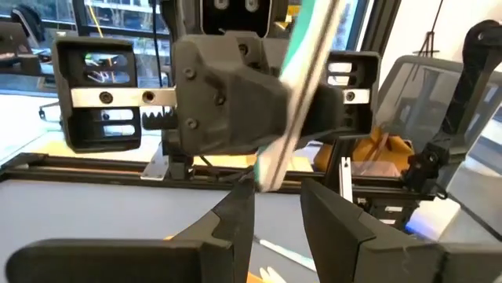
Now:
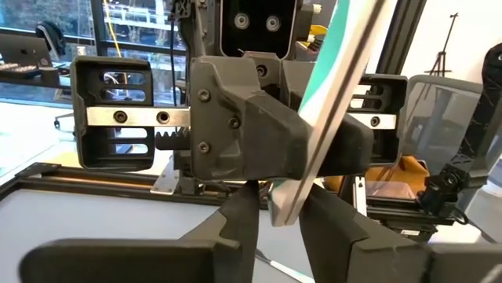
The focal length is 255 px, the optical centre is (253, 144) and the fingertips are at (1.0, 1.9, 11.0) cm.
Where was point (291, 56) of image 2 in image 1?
[270, 35]
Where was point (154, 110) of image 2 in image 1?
[139, 90]
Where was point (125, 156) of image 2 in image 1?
[112, 138]
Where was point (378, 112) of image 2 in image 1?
[353, 88]
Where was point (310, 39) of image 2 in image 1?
[287, 20]
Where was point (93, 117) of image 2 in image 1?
[78, 99]
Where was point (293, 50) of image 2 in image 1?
[272, 30]
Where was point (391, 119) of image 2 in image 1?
[365, 94]
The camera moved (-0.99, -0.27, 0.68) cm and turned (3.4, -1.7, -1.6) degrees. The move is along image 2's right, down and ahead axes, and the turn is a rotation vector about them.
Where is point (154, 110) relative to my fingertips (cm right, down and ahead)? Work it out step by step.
In image 1: (139, 90)
Lens distortion: small
Without the rotation = (139, 90) rotated by (-3.4, 1.7, 1.6) degrees = (150, 103)
Shift in y = 103 - 110 = -7 px, too small to triangulate
Estimated depth ≈ 12.6 cm
Right of the camera = (x - centre x) · depth / focal length = (154 - 253) · 12.6 / 255 = -4.9 cm
Down from the camera = (y - centre y) · depth / focal length = (110 - 144) · 12.6 / 255 = -1.7 cm
Offset = (right, down, depth) - fingertips = (-4.9, -1.7, 12.6) - (1.0, 1.9, 11.0) = (-5.9, -3.6, 1.6) cm
Is that point where the fingertips would close? no
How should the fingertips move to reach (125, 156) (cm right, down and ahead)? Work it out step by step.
In image 1: (112, 138)
Lens distortion: small
Without the rotation = (112, 138) rotated by (-3.4, 1.7, 1.6) degrees = (122, 149)
Shift in y = 149 - 156 = -7 px, too small to triangulate
Estimated depth ≈ 12.9 cm
Right of the camera = (x - centre x) · depth / focal length = (125 - 253) · 12.9 / 255 = -6.5 cm
Down from the camera = (y - centre y) · depth / focal length = (156 - 144) · 12.9 / 255 = 0.6 cm
Offset = (right, down, depth) - fingertips = (-6.5, 0.6, 12.9) - (1.0, 1.9, 11.0) = (-7.5, -1.3, 1.9) cm
Is that point where the fingertips would close? no
